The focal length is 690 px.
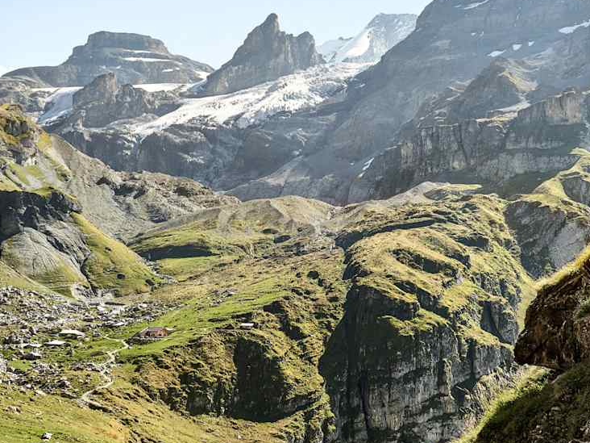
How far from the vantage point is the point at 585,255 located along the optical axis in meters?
22.4

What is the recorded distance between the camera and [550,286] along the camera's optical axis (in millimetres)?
23605

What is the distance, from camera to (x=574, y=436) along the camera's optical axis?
55.8 ft

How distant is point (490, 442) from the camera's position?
65.6 ft

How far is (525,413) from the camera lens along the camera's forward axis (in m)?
19.4

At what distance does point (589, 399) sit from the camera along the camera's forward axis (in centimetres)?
1746

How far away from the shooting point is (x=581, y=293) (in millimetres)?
21515

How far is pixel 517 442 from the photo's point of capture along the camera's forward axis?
1874 cm

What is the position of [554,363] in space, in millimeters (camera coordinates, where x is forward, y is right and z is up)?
(21751, 8157, -4422)

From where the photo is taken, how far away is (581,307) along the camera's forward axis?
68.5 ft
